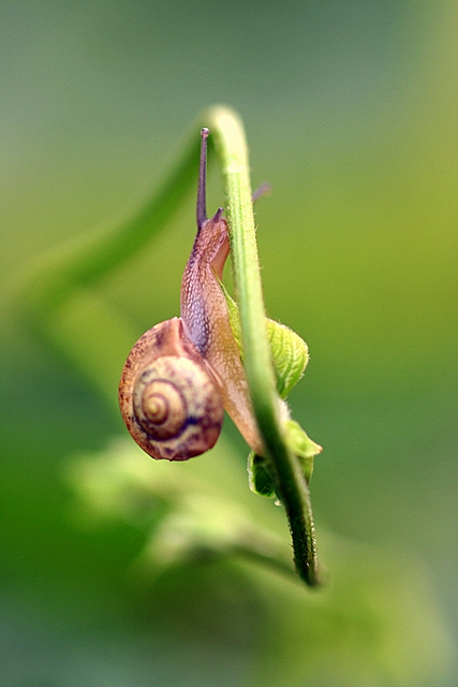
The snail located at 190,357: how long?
3.5 centimeters
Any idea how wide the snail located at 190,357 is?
1.2 centimeters
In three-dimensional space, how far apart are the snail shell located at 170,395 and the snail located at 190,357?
0.6 centimeters
